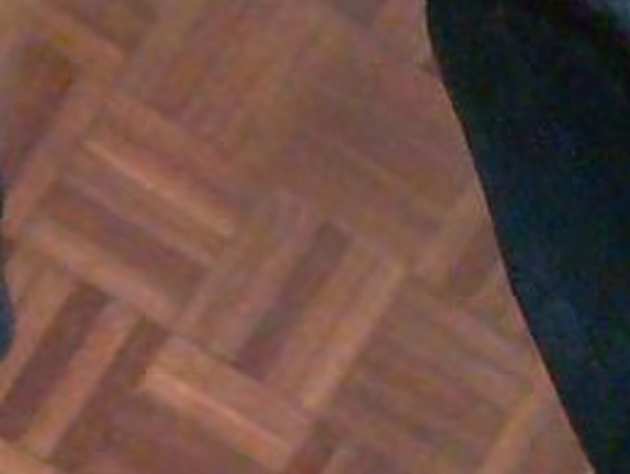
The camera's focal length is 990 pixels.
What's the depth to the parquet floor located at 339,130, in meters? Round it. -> I'd estimate 0.68 m.
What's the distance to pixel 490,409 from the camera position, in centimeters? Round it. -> About 75 cm.
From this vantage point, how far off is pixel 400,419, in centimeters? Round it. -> Roughly 74 cm from the viewpoint.
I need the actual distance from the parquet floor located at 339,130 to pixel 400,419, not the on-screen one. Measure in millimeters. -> About 209 mm apart.
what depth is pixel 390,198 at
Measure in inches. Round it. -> Estimated at 28 in.
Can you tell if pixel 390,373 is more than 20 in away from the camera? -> Yep
